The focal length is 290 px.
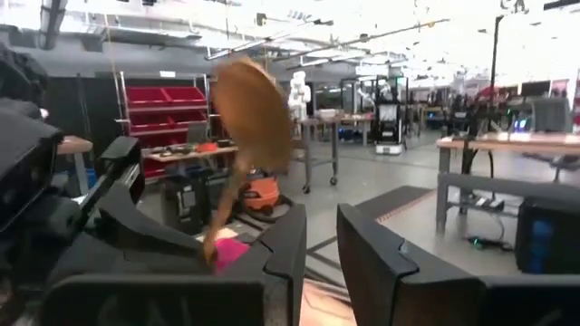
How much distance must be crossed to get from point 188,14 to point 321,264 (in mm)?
4266

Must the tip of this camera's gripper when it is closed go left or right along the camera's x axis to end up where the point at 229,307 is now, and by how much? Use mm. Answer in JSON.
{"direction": "left", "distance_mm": 18}

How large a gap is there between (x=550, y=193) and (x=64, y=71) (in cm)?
544.4

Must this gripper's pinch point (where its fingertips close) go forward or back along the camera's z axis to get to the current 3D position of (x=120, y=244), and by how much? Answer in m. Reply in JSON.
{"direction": "forward", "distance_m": 0.070}

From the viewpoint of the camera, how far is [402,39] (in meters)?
5.56

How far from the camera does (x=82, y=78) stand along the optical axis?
11.514ft

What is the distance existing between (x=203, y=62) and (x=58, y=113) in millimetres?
2363

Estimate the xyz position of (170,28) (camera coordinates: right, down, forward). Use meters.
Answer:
(-1.885, -2.136, 4.562)

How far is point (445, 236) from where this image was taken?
2.50 meters

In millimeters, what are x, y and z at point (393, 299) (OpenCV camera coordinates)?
(21, 28, 60)

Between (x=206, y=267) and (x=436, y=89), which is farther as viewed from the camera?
(x=436, y=89)

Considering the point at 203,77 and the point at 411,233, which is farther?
the point at 203,77

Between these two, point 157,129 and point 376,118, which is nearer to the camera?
point 157,129

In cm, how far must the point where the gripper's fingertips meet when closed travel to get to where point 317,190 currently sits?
381.1

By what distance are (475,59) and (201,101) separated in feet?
16.07

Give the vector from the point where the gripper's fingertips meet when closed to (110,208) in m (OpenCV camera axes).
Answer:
(-0.120, 0.008, 0.066)

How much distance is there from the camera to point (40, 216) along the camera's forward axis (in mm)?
156

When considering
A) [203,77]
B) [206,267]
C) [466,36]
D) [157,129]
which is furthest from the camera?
[466,36]

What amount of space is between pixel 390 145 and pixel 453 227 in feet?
11.84

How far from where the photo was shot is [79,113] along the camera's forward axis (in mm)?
3468

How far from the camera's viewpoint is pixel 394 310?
0.06 metres

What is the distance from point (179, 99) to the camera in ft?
13.31

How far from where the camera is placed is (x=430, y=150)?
6008mm

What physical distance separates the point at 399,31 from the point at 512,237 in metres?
4.32

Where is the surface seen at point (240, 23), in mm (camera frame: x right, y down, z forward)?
(-858, -2398, 4969)

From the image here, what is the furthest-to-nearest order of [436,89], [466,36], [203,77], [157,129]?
[436,89]
[466,36]
[203,77]
[157,129]

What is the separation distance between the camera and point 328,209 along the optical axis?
10.570 feet
